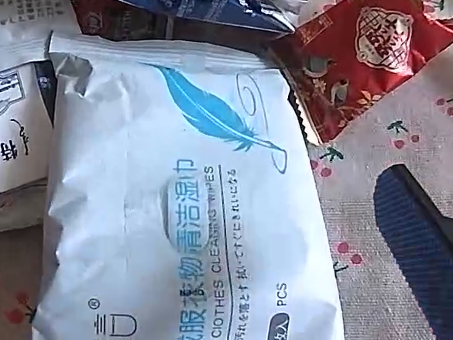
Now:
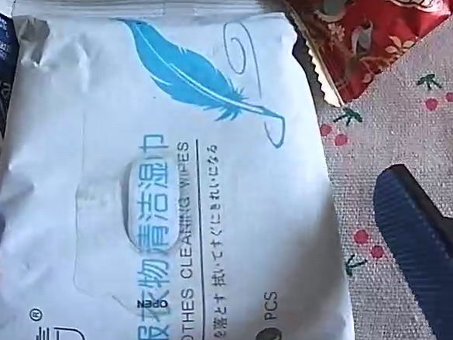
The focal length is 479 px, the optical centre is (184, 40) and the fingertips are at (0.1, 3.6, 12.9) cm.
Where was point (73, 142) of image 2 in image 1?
[119, 162]
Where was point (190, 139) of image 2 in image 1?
[214, 164]
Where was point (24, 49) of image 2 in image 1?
[65, 82]
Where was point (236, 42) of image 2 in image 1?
[247, 90]
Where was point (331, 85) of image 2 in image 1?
[313, 128]
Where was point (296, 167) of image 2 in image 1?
[297, 189]
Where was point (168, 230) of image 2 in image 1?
[201, 235]
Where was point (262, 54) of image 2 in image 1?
[268, 101]
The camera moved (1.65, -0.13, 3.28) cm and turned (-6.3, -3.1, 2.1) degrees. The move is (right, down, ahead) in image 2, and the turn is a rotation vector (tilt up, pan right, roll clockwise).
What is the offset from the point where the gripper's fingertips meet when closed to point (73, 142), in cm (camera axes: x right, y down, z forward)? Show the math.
Match in image 1: (119, 162)
Lens distortion: small
With the camera's turn undone = (119, 162) rotated by (6.3, 3.1, -2.1) degrees = (150, 108)
Disparity in x = 150 − 73 = 77 px
Pixels from centre = 150 − 184 = -34 px
Depth = (focal length × move right − pixels from centre × move ahead) / disparity = (479 × 1.65 − (-34) × 3.28) / 77 = (790.35 − (-111.52)) / 77 = 901.87 / 77 = 11.7 cm
Right of the camera = (x − centre x) × depth / focal length = (73 − 184) × 11.7 / 479 = -2.7 cm
Down from the camera = (y − centre y) × depth / focal length = (142 − 40) × 11.7 / 479 = 2.5 cm
Offset = (right, down, depth) − fingertips = (-2.7, 2.5, 11.7) − (0.1, 3.6, 12.9) = (-2.8, -1.1, -1.2) cm
Is that point where the fingertips would close? maybe
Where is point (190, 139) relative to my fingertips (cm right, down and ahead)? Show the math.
Match in image 1: (214, 164)
Lens distortion: small
With the camera's turn undone = (214, 164) rotated by (6.3, 3.1, -2.1) degrees = (243, 108)
Disparity in x = 243 − 190 = 53 px
Pixels from centre = 243 − 184 = 59 px
Depth = (focal length × move right − pixels from centre × move ahead) / disparity = (479 × 1.65 − 59 × 3.28) / 53 = (790.35 − 193.52) / 53 = 596.83 / 53 = 11.3 cm
Right of the camera = (x − centre x) × depth / focal length = (190 − 184) × 11.3 / 479 = 0.1 cm
Down from the camera = (y − centre y) × depth / focal length = (139 − 40) × 11.3 / 479 = 2.3 cm
Offset = (right, down, depth) − fingertips = (0.1, 2.3, 11.3) − (0.1, 3.6, 12.9) = (0.0, -1.3, -1.6) cm
Is that point where the fingertips would close? maybe
